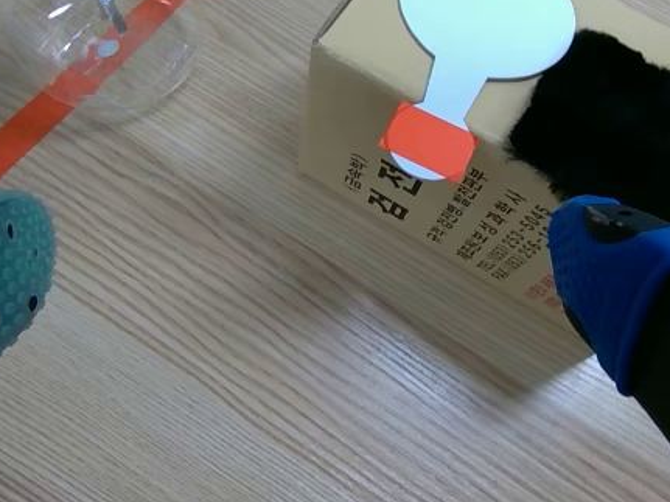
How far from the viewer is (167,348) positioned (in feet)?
0.903

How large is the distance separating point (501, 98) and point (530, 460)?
0.162 metres

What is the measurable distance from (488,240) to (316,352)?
0.303ft

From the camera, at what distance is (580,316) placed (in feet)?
0.339

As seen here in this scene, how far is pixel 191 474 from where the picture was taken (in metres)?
0.259

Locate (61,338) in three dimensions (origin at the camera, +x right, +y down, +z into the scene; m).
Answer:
(-0.119, 0.038, 0.272)

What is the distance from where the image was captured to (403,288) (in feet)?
0.971

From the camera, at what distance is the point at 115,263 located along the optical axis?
0.286 meters

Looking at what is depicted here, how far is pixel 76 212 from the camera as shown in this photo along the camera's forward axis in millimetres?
293

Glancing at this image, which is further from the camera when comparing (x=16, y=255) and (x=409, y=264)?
(x=409, y=264)

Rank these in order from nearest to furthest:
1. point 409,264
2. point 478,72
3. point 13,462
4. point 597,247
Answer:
point 597,247 → point 478,72 → point 13,462 → point 409,264

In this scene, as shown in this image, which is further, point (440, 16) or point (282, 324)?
point (282, 324)

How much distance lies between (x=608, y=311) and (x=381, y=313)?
198 mm

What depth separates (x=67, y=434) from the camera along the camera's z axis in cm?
25.9

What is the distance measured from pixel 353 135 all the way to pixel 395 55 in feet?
0.142

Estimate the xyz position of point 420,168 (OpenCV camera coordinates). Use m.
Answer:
(0.029, -0.028, 0.201)

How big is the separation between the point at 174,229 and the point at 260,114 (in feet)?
0.253

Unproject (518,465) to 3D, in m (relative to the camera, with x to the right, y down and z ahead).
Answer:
(0.081, 0.095, 0.273)

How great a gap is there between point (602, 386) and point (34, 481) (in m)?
0.251

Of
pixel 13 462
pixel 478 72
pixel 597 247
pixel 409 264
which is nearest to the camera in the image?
pixel 597 247

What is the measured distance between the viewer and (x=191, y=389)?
0.888 ft

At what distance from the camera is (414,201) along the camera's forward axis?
26.9 centimetres

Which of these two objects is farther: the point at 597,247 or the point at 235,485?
the point at 235,485
